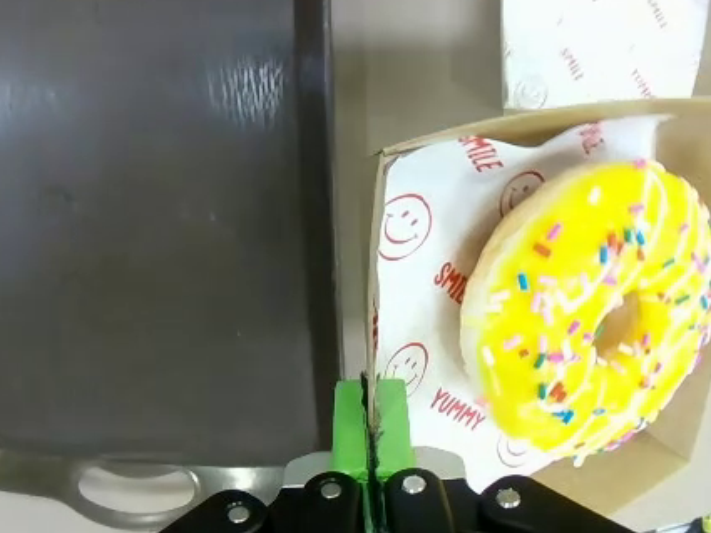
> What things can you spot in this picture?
I can see a frosted donut with sprinkles, an open cardboard box, printed paper with smiley faces, a dark metal tray and a gripper with green fingertips.
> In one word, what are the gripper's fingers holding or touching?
Box
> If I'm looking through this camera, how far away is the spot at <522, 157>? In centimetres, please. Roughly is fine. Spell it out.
Fifteen centimetres
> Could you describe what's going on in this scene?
A yellow-iced donut with colorful sprinkles sits on smiley-face paper inside an open cardboard box. To the left is a dark metal tray with a handle cut-out. A gripper with green fingertips reaches in from the bottom, its tips at the near side wall of the box.
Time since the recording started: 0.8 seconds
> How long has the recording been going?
0.8 seconds
